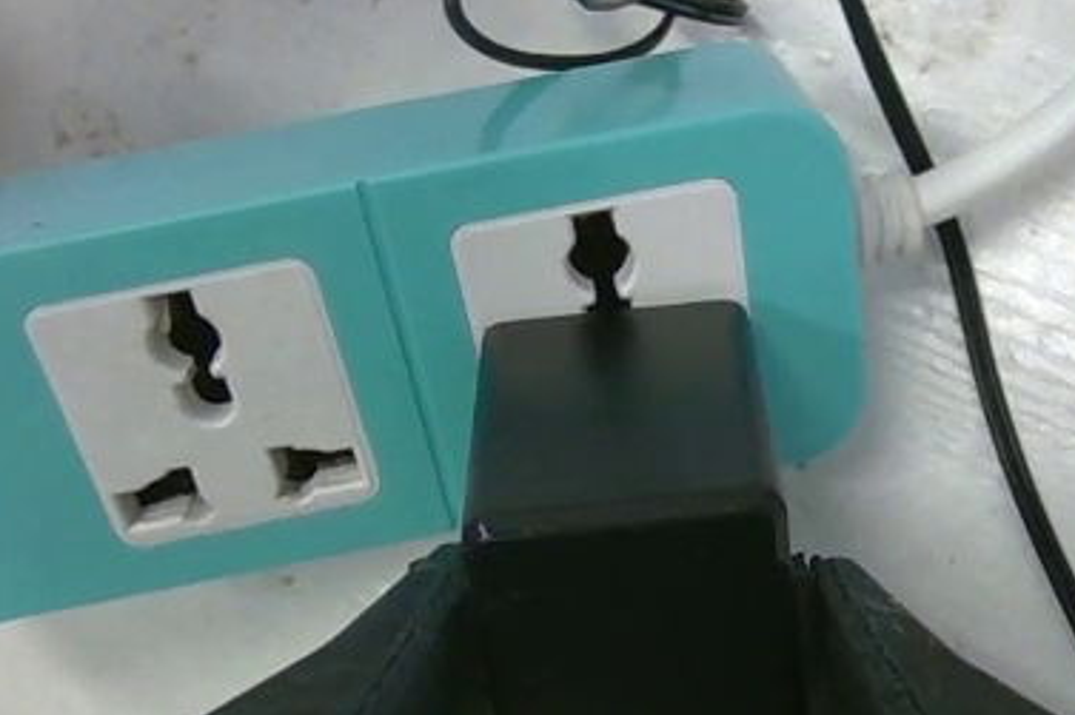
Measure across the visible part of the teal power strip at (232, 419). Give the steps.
Physical size: about 5.3 cm
Opposite edges: (180, 149), (262, 569)
Size in pixels = sqrt((262 - 180)^2 + (569 - 149)^2) = 428 px
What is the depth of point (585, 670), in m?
0.117
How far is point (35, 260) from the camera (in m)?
0.137
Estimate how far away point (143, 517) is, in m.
0.156
